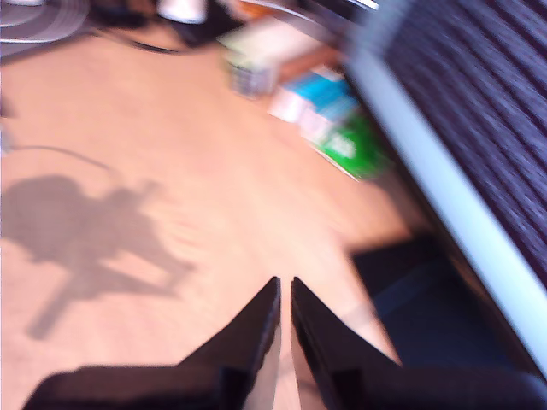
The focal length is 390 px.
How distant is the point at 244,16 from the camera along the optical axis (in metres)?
0.628

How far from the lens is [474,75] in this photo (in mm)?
284

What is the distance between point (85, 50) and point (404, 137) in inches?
19.12

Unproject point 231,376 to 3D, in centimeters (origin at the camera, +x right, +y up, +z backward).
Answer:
(-0.7, -2.7, -6.2)

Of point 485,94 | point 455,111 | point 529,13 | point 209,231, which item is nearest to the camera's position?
point 529,13

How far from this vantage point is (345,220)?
1.554 ft

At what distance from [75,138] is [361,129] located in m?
0.375

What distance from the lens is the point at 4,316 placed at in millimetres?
367

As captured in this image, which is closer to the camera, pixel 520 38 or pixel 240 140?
pixel 520 38

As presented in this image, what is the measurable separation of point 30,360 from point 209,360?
35.8cm

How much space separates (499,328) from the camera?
0.982ft

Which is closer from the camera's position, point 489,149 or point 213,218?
point 489,149

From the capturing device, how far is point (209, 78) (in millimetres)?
580

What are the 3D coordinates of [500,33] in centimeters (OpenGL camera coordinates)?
(14.8, 11.5, -26.1)

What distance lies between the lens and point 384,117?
385 mm

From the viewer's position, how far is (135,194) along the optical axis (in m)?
0.457

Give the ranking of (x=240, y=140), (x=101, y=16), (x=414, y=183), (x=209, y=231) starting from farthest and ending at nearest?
(x=101, y=16) → (x=240, y=140) → (x=209, y=231) → (x=414, y=183)

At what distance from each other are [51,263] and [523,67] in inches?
17.42

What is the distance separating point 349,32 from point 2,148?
1.607 feet

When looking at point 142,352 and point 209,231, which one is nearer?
point 142,352

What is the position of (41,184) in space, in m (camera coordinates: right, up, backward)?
(-0.272, 0.024, -0.449)

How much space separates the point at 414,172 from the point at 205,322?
0.814ft

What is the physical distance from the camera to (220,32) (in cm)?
61.8
